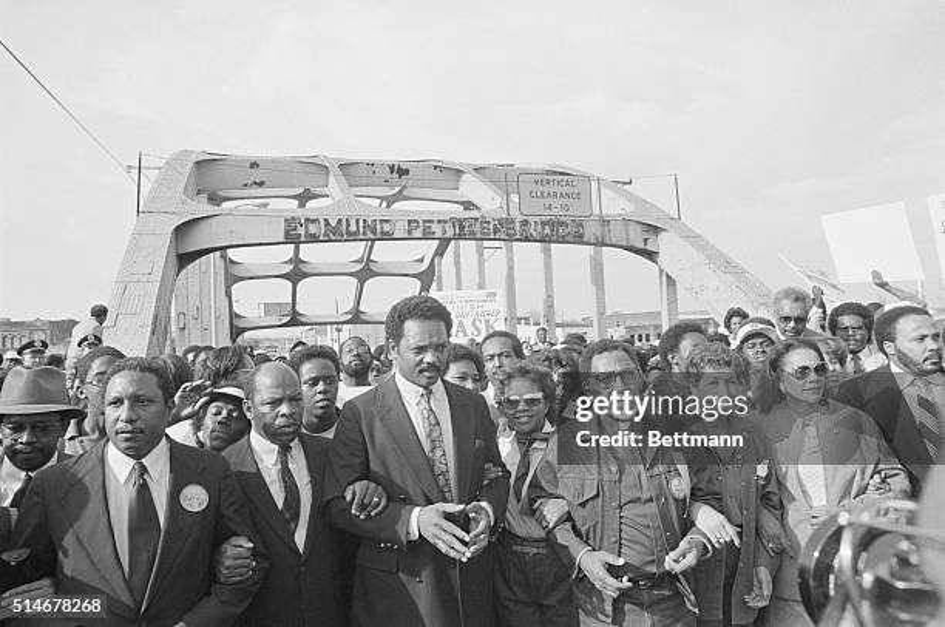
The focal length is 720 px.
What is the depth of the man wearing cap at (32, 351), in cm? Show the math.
Opposite edges: (16, 352), (47, 352)
Actual span: about 26.6 cm
Span in pixels = 47 - 16 = 31 px
Depth = focal length * actual span / span in pixels = 720 * 26.6 / 31 = 617.8 cm
